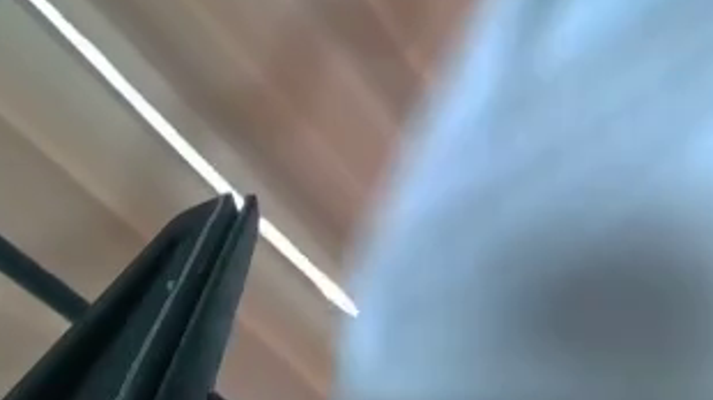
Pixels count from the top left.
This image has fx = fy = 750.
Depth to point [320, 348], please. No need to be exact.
approx. 106 centimetres
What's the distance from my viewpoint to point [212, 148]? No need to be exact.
approx. 87 centimetres
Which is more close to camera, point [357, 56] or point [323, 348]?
point [357, 56]
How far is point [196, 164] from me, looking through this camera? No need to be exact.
approx. 87 centimetres
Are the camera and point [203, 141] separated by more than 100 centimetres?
no
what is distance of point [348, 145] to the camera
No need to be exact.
approx. 93 centimetres
